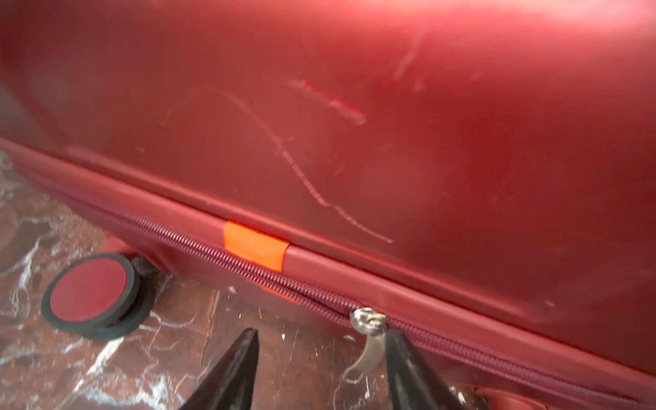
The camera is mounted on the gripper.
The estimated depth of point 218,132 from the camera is 7 centimeters.
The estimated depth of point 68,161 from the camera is 11 centimeters.
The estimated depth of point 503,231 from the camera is 6 centimeters.
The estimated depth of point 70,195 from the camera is 12 centimeters.
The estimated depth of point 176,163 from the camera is 8 centimeters.
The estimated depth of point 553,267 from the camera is 7 centimeters.
